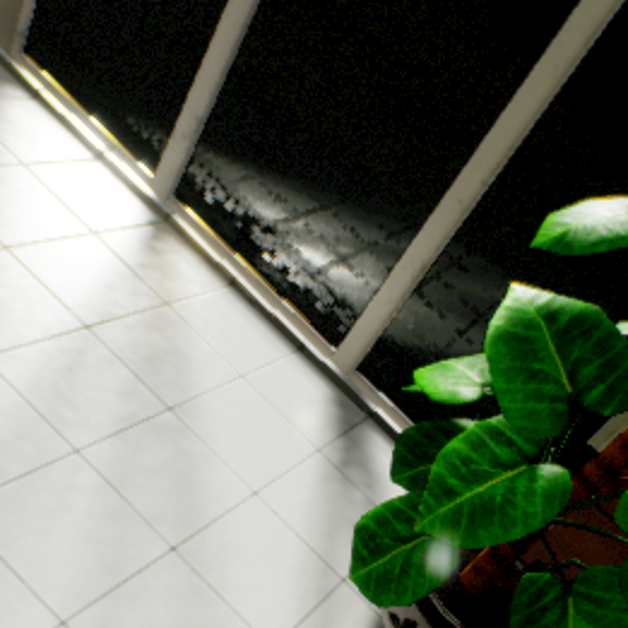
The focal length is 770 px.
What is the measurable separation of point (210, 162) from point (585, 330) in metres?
2.73

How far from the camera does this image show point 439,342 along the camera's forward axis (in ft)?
12.5

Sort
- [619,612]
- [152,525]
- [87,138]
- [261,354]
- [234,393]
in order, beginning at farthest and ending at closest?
[87,138]
[261,354]
[234,393]
[152,525]
[619,612]

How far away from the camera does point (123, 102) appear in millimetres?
4520

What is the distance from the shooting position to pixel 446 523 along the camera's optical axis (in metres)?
2.00

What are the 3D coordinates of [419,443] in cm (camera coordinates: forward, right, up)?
(253, 36, -44)

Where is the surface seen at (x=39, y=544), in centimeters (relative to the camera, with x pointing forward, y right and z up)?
(241, -87, -74)

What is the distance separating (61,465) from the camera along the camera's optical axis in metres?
2.70

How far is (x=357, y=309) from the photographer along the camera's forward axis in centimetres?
401

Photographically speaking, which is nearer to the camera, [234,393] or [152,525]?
[152,525]

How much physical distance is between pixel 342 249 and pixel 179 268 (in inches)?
32.5

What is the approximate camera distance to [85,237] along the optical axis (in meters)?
3.84

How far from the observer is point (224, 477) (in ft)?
9.99

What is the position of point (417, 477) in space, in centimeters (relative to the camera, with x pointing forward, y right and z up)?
(248, 34, -55)

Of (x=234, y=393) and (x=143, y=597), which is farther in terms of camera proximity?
(x=234, y=393)

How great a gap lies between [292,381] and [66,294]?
1082 mm

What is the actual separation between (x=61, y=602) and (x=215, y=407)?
1.22 meters

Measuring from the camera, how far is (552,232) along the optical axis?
208 cm

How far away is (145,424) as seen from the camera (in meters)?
3.06

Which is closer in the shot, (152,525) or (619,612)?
(619,612)

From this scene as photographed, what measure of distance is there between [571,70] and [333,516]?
2.02m

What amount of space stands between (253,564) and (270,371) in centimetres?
118

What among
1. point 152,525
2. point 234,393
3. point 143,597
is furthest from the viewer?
point 234,393
